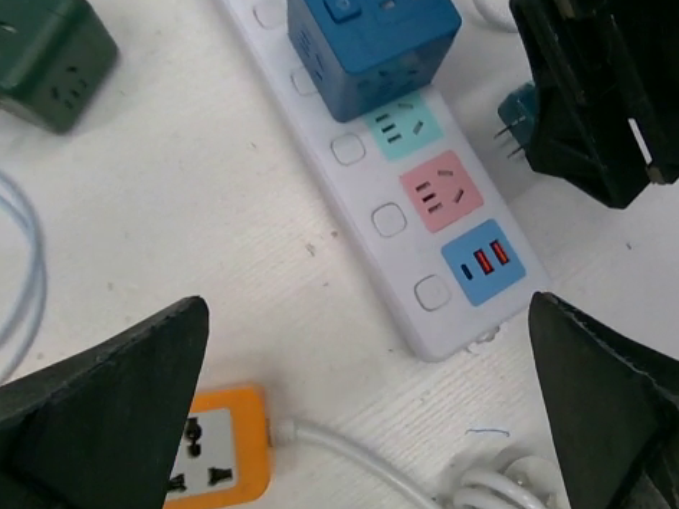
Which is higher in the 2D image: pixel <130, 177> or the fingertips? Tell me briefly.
In the 2D image, pixel <130, 177> appears higher than the fingertips.
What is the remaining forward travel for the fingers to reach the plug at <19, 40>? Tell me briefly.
I'd say 13.6 centimetres.
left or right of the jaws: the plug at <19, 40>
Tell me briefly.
Left, I think.
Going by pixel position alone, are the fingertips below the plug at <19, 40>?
Yes.
